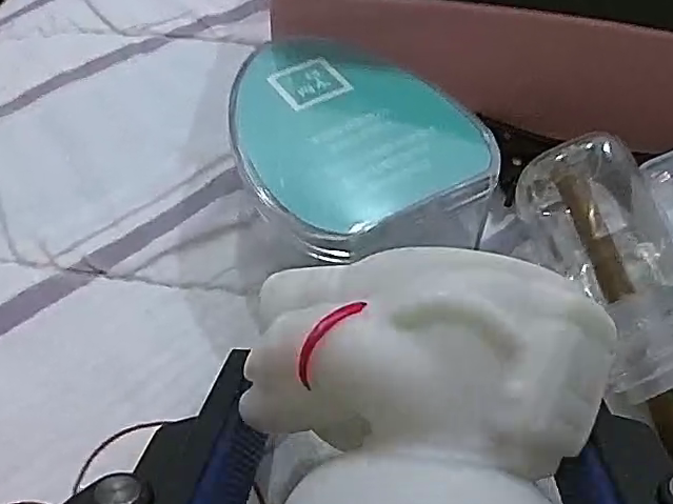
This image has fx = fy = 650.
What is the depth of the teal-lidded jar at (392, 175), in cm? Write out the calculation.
Actual span ≈ 6.0 cm
Endpoints: (229, 121), (488, 207)
Span in the image = √((488 − 229)² + (207 − 121)²) = 273 px
Distance = focal length × actual span / span in the image = 650 × 6.0 / 273 = 14.3 cm
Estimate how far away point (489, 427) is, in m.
0.080
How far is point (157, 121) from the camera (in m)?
0.178
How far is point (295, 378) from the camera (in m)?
0.085
